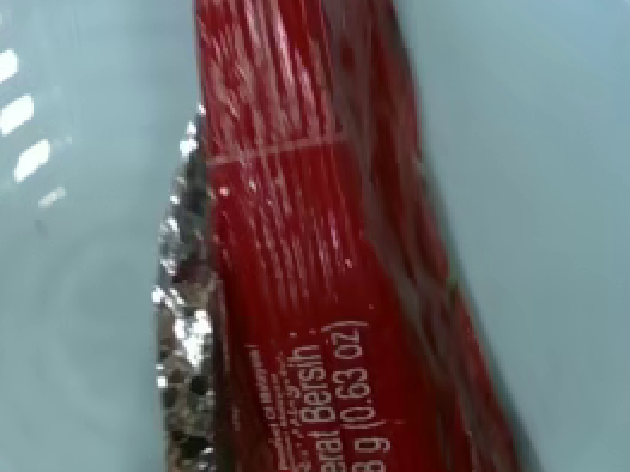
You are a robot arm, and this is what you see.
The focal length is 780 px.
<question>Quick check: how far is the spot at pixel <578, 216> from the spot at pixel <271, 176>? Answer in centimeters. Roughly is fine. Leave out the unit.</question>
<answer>4</answer>
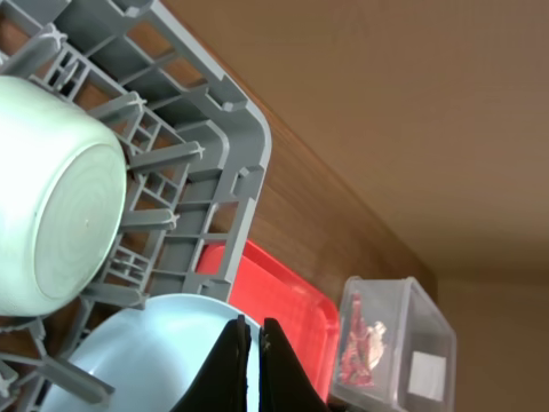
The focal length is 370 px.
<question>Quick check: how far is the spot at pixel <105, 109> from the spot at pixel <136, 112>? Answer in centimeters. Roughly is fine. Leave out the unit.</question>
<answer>3</answer>
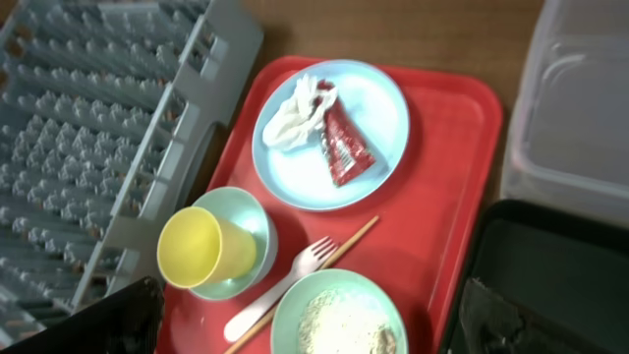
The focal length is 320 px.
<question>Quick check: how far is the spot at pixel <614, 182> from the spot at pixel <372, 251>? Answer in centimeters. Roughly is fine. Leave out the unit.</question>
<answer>22</answer>
